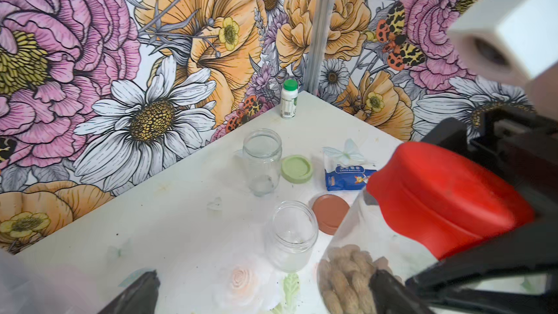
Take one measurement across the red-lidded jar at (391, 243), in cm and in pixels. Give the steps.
Physical size ≈ 13.3 cm
Opposite edges: (323, 300), (483, 168)
Size in pixels = √((483 − 323)² + (300 − 168)²) = 207 px
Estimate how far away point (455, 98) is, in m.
0.56
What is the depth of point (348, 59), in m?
0.71
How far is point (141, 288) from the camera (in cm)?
8.2
